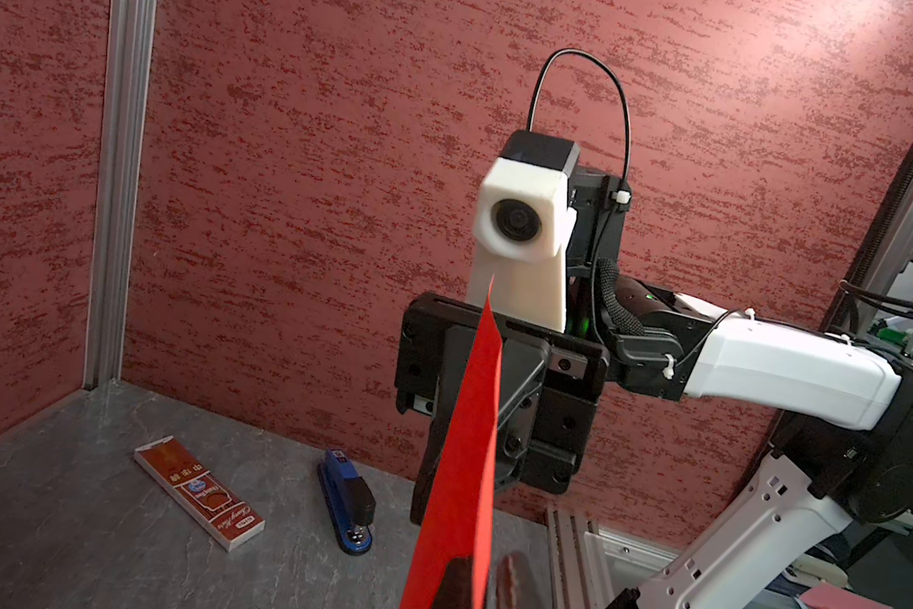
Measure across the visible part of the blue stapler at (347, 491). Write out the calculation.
True size ≈ 13.6 cm
Opposite edges: (334, 450), (366, 551)
Size in the image = √((366 - 334)² + (551 - 450)²) = 106 px
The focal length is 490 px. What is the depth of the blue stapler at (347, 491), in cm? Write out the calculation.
Depth = focal length · true size / size in the image = 490 · 13.6 / 106 = 62.9 cm
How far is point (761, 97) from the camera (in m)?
0.638
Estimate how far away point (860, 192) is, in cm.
66.4
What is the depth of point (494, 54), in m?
0.636
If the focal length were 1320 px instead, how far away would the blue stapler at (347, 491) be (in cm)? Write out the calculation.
Depth = focal length · true size / size in the image = 1320 · 13.6 / 106 = 169.4 cm
